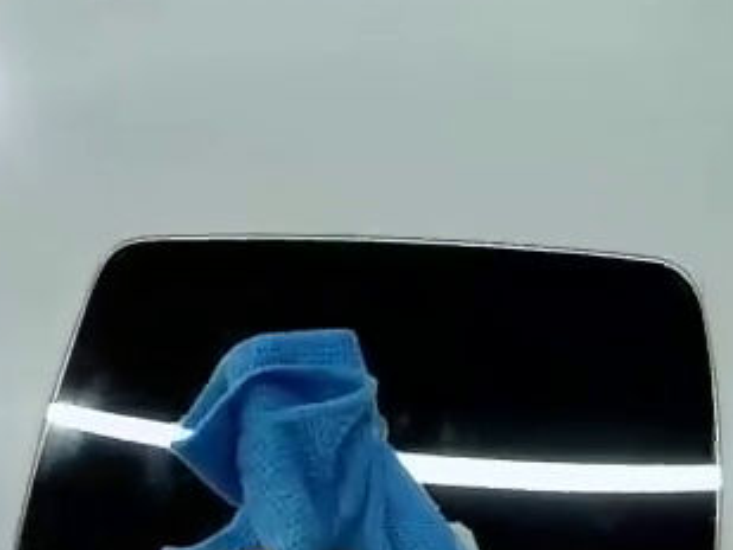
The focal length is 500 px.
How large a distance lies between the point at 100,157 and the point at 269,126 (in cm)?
9.2

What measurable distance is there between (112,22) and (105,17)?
22 mm

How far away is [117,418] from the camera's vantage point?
0.148 metres

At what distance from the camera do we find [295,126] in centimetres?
21.6

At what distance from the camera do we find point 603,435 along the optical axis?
5.16 inches

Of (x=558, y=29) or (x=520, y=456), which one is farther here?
(x=558, y=29)

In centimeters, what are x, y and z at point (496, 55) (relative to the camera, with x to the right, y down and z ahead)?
(7.0, -11.1, 23.1)

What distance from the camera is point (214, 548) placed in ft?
0.313

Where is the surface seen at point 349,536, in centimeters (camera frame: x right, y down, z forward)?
(-0.2, 5.6, 9.7)

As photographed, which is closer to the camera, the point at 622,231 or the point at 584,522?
the point at 584,522

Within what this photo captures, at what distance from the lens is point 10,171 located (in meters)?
0.240

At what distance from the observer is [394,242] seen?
0.174 meters

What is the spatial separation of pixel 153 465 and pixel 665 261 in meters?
0.191

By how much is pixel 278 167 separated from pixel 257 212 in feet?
0.081

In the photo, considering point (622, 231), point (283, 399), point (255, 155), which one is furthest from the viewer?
point (255, 155)

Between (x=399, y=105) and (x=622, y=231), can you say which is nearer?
(x=622, y=231)

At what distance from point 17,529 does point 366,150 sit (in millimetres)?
203

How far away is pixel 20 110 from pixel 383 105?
26.0cm

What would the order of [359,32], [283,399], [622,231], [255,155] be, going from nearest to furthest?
[283,399], [622,231], [255,155], [359,32]

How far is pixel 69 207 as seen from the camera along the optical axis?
21.1 cm

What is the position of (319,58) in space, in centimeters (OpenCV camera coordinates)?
(-2.1, -11.4, 24.4)

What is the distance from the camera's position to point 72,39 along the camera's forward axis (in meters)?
0.325

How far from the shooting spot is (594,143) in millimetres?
195
